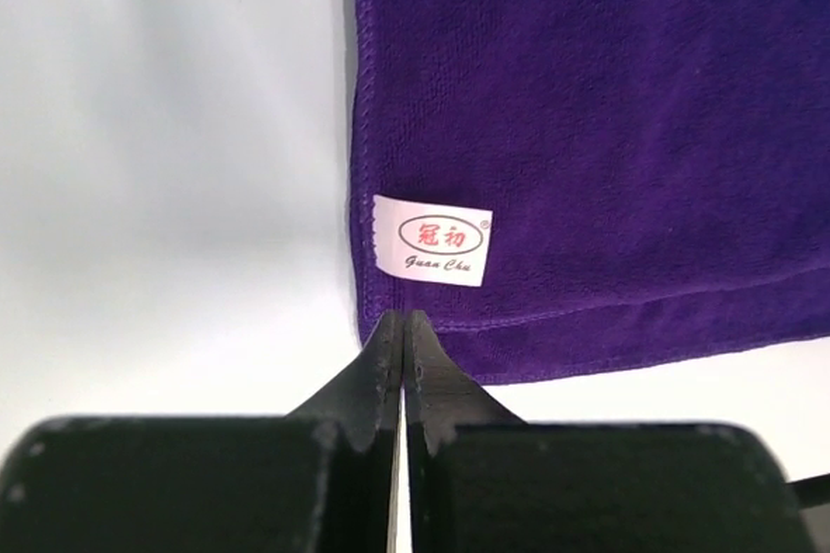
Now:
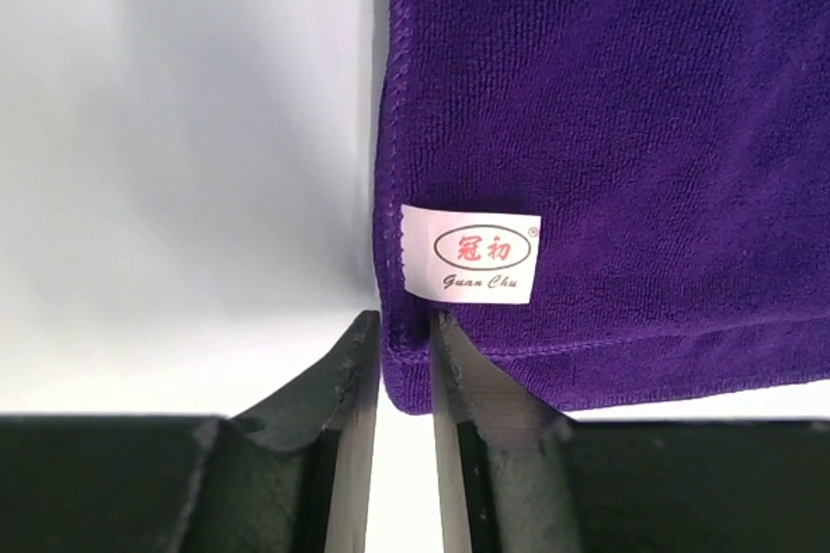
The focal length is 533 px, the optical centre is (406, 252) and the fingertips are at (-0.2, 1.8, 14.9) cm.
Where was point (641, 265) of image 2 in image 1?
[581, 243]
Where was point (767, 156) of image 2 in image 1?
[677, 145]
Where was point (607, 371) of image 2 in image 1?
[562, 343]
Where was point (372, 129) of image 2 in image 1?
[347, 130]
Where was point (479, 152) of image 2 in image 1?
[437, 148]
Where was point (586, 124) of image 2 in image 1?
[522, 121]
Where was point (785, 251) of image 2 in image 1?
[705, 228]
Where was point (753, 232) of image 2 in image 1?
[674, 211]
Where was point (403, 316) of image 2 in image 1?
[376, 288]
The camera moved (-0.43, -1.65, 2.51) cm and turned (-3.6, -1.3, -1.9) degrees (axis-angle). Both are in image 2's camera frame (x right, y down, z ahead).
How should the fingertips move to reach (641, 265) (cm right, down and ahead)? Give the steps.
In image 1: (581, 243)
Lens distortion: small
Without the rotation = (581, 243) rotated by (3.6, 1.3, 1.9) degrees = (596, 215)
Disparity in y = 215 − 265 = -50 px
Pixels from centre = 215 − 252 = -37 px
Depth = (focal length × move down − pixels from centre × move ahead) / disparity = (533 × (-1.65) − (-37) × 2.51) / (-50) = (-879.45 − (-92.87)) / (-50) = -786.58 / (-50) = 15.7 cm
Right of the camera = (x − centre x) × depth / focal length = (641 − 406) × 15.7 / 533 = 6.9 cm
Down from the camera = (y − centre y) × depth / focal length = (265 − 252) × 15.7 / 533 = 0.4 cm
Offset = (right, down, depth) − fingertips = (6.9, 0.4, 15.7) − (-0.2, 1.8, 14.9) = (7.1, -1.4, 0.8) cm
Between the fingers? no
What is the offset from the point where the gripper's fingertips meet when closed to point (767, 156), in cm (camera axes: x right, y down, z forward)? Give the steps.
In image 1: (677, 145)
Lens distortion: too large to triangulate
Depth ≈ 14.7 cm
Right of the camera ≈ 10.3 cm
Down from the camera ≈ -2.7 cm
Offset = (right, down, depth) − fingertips = (10.3, -2.7, 14.7) − (-0.2, 1.8, 14.9) = (10.5, -4.5, -0.2) cm
Between the fingers? no
